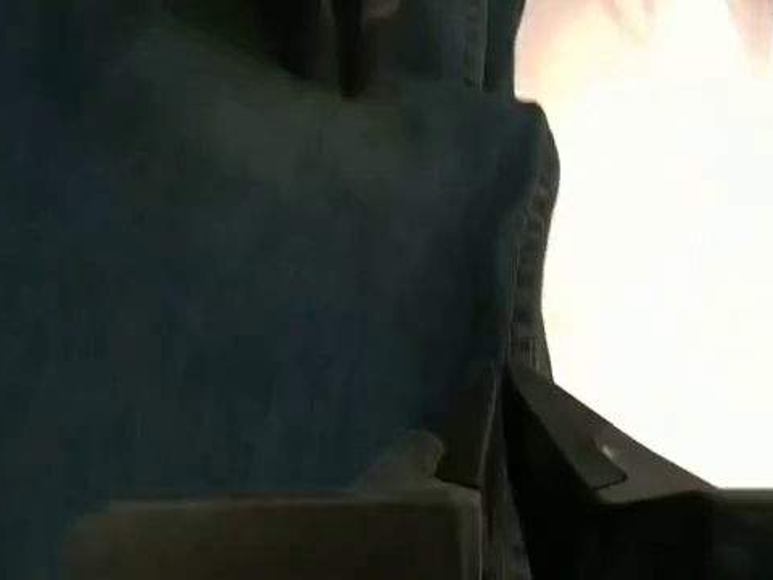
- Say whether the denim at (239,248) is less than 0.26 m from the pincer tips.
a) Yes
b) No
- a
